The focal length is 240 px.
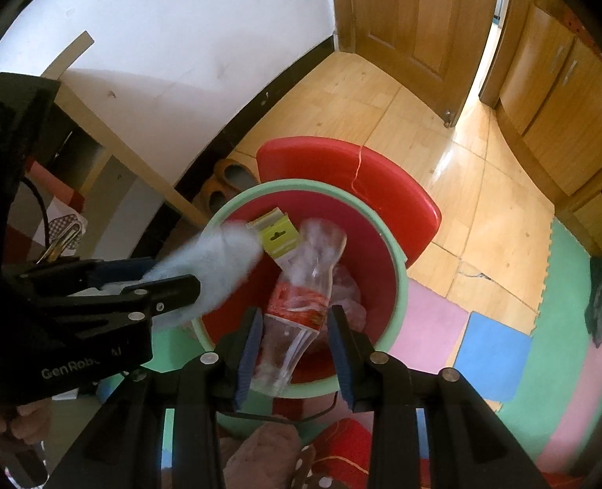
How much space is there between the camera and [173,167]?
0.77 m

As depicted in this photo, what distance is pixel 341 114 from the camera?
0.95 m

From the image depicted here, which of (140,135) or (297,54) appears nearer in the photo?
(140,135)

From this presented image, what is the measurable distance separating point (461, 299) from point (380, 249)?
58.2cm

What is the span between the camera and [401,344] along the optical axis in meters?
0.62

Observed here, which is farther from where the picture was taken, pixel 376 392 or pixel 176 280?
pixel 176 280

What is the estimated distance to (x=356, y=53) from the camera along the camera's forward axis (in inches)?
43.75

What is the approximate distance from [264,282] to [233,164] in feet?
2.01

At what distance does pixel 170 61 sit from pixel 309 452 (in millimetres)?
1081

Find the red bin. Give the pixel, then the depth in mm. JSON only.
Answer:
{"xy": [391, 262], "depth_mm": 259}

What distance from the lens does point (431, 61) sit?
69.8 cm

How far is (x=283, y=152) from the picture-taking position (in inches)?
12.98

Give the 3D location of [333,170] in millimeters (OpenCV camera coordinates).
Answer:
(45, -101, 321)

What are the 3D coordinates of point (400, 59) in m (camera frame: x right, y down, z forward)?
(0.486, -0.898, 0.851)

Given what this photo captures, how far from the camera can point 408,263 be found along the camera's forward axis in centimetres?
33.3

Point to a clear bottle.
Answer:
(300, 301)

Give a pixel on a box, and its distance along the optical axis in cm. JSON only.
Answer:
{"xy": [274, 238], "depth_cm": 32.4}

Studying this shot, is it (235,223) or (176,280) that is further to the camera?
(235,223)

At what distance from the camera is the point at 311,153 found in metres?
0.32

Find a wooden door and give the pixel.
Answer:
(406,29)

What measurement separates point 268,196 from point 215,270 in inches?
6.59
